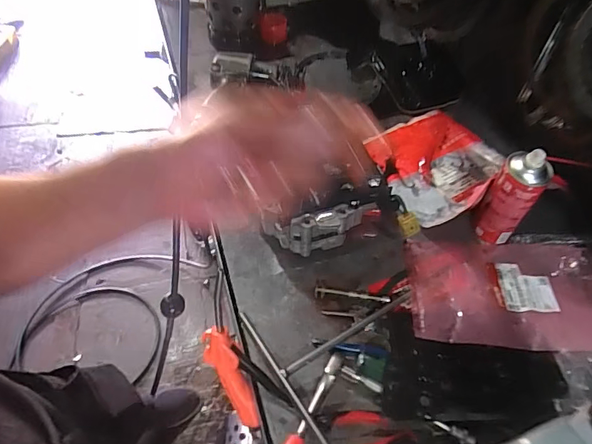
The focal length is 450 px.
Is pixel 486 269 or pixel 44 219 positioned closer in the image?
pixel 44 219

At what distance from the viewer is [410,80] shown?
97.5 cm

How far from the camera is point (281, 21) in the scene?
3.465ft

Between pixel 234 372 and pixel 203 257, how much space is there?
108.4cm

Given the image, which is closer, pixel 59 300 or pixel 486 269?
pixel 486 269

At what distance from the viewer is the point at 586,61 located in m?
0.490

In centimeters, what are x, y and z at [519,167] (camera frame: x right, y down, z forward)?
(31.4, -7.6, 60.1)

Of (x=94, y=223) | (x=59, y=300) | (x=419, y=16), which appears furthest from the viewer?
(x=59, y=300)

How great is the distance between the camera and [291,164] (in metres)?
0.257

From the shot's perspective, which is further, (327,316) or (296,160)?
(327,316)

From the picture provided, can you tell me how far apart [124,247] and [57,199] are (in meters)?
1.393

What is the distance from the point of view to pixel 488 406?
53.7 cm

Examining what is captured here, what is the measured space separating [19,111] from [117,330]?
4.648ft

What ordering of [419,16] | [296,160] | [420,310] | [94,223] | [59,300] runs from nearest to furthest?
[296,160] → [94,223] → [420,310] → [419,16] → [59,300]

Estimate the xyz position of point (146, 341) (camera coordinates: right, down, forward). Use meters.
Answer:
(-0.452, 0.358, 1.451)

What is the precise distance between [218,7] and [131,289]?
0.958 metres

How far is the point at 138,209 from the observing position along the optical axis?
0.301 m

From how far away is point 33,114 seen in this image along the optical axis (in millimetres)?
2232

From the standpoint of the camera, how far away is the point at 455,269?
2.199 feet

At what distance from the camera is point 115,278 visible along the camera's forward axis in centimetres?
159.7

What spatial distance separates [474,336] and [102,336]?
121.8 centimetres

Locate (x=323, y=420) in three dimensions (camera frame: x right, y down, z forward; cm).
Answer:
(3.4, 22.6, 54.2)

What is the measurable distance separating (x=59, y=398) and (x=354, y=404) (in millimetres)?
341
